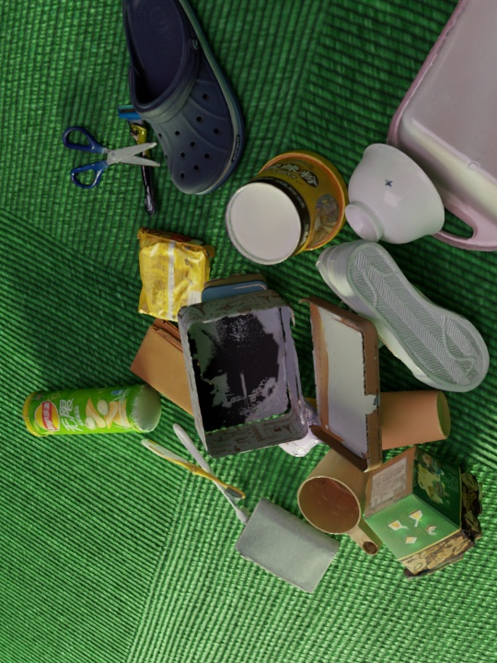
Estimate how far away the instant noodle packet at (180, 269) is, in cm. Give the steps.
Edges: (176, 233), (176, 321)
Real size across the line of sight ≈ 11.6 cm
Size in the image = 321 - 233 = 88 px
Focal length ≈ 840 px
Depth = focal length · real size / size in the image = 840 · 11.6 / 88 = 110.7 cm
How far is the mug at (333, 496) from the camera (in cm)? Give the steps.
Edges: (301, 484), (381, 543)
Real size across the line of sight ≈ 12.7 cm
Size in the image = √((381 - 301)² + (543 - 484)²) = 99 px
Depth = focal length · real size / size in the image = 840 · 12.7 / 99 = 107.8 cm
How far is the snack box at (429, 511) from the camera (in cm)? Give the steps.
Edges: (415, 446), (415, 576)
Real size across the line of sight ≈ 15.6 cm
Size in the image = 576 - 446 = 130 px
Depth = focal length · real size / size in the image = 840 · 15.6 / 130 = 100.8 cm
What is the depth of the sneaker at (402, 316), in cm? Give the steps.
Edges: (335, 244), (477, 387)
Real size across the line of sight ≈ 22.6 cm
Size in the image = √((477 - 335)² + (387 - 244)²) = 202 px
Depth = focal length · real size / size in the image = 840 · 22.6 / 202 = 94.0 cm
